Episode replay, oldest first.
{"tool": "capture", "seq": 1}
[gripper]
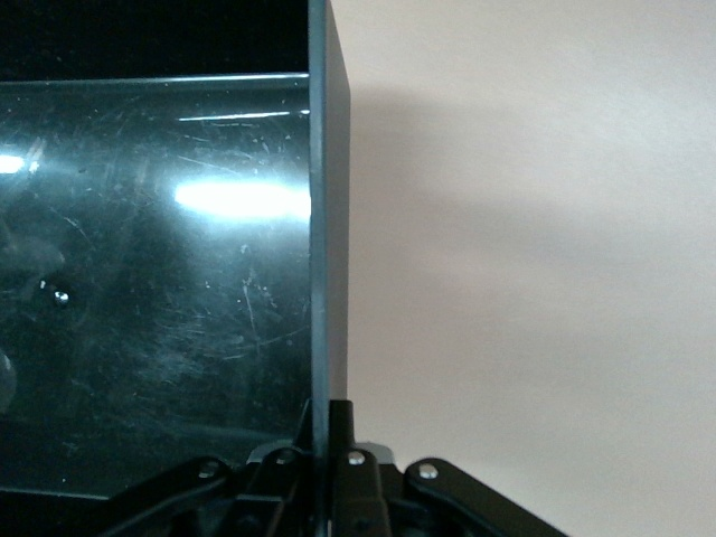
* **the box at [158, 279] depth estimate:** 21.1 centimeters
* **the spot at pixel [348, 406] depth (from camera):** 15.0 centimeters
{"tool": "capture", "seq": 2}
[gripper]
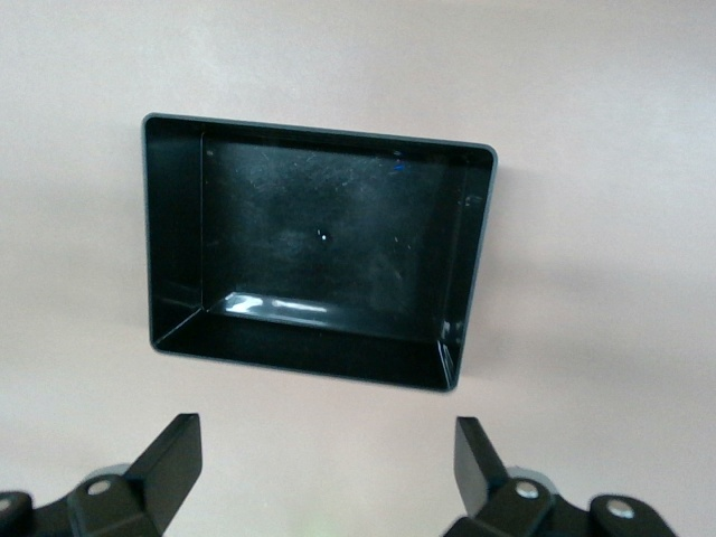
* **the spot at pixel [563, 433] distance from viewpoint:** 53.9 centimeters
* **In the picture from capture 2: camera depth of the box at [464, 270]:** 45.2 centimeters
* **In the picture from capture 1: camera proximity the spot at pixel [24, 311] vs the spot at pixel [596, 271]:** the spot at pixel [24, 311]
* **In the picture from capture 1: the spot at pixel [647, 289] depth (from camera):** 30.2 centimeters
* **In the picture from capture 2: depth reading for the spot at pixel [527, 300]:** 50.3 centimeters
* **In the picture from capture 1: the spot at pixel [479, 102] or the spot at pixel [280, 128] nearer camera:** the spot at pixel [280, 128]
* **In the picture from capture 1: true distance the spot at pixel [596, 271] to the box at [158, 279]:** 27.7 centimeters
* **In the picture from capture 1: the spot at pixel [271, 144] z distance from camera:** 19.6 centimeters
